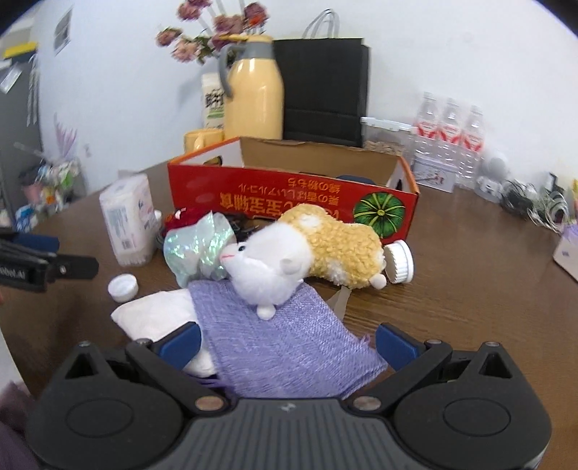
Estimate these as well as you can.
The distance between the lens and the spot at pixel (259, 186) is 310 mm.
From the spot at pixel (259, 186) to the spot at pixel (128, 355) it is 266 mm.
The spot at pixel (267, 376) sits 146 mm from the camera.
The depth of the spot at pixel (410, 201) exceeds that of the spot at pixel (143, 355) by 193 mm.
Of the spot at pixel (345, 344) and the spot at pixel (128, 355), the one with the larger depth is the spot at pixel (345, 344).
